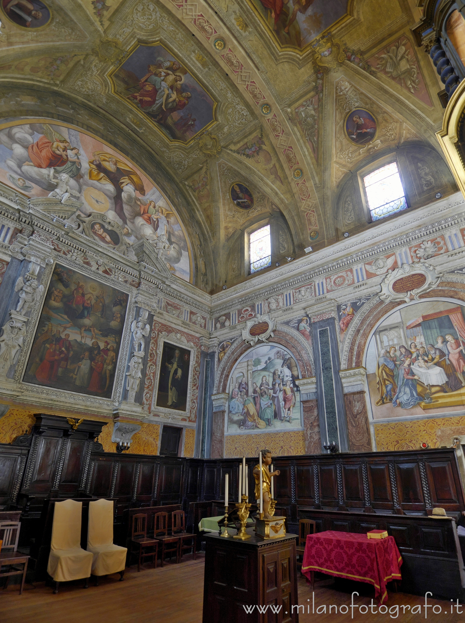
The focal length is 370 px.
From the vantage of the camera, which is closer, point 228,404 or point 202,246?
point 228,404

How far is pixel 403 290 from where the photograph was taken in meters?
10.1

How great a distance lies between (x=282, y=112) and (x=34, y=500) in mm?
12996

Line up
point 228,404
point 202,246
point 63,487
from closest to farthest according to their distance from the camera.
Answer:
point 63,487 → point 228,404 → point 202,246

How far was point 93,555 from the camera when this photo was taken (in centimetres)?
692

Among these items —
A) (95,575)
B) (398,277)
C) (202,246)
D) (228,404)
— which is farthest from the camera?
(202,246)

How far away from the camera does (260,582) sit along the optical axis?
4.00m

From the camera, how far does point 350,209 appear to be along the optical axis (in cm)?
1264

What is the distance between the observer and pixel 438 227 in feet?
32.9

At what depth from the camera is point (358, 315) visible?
35.3 feet

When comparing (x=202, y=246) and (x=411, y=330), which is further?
(x=202, y=246)

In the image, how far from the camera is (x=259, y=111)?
12.5 m

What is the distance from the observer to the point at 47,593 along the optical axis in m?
6.25

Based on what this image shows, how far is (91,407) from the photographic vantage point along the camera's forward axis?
10.3m

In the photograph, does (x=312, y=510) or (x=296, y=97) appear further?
(x=296, y=97)

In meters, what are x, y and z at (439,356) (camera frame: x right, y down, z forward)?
(4.99, 1.08, 8.97)

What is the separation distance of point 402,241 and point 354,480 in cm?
658

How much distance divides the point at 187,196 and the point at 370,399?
35.8 ft

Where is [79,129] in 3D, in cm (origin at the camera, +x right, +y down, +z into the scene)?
(-525, -622, 1273)

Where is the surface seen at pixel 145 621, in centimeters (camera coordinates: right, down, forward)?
(-117, 414, 498)

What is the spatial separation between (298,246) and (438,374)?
21.1ft

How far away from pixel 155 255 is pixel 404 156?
8822 mm

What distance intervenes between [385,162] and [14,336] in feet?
39.8
